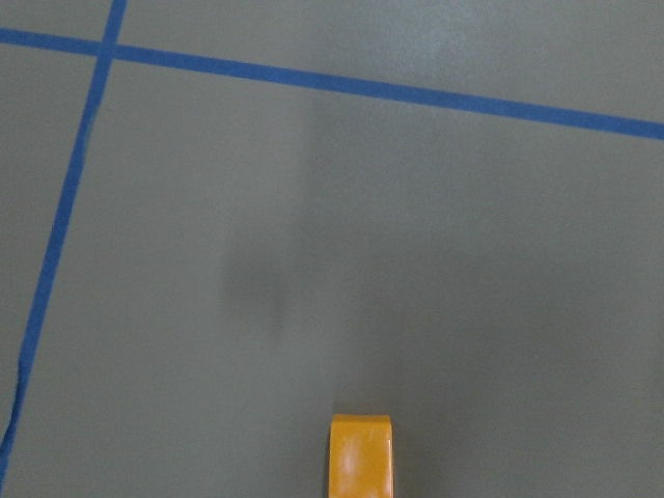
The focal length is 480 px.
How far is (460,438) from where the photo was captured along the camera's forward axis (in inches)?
10.37

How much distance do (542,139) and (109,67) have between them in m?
0.268

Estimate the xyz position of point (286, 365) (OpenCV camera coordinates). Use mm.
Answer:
(-26, 67, 274)

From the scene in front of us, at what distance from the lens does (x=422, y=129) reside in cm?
28.4

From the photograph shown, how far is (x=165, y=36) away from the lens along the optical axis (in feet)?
0.987

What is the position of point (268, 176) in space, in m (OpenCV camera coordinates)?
(-0.039, -0.042, 0.287)

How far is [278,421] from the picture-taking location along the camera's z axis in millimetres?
270

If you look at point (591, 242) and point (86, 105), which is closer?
point (591, 242)

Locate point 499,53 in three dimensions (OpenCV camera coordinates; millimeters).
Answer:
(99, -116, 286)

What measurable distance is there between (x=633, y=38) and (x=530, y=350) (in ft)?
0.636

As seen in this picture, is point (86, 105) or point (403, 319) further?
point (86, 105)

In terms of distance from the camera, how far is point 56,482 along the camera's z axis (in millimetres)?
274

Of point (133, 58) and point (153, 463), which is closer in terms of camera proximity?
point (153, 463)

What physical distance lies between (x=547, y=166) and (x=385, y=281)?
115 mm

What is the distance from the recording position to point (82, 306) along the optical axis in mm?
285

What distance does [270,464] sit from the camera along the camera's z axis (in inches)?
10.55

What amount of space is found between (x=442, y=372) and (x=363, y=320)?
2.07 inches

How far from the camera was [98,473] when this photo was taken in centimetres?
27.3

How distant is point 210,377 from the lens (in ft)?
0.904

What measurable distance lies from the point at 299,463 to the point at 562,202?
209 millimetres

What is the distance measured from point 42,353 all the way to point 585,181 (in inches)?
13.10
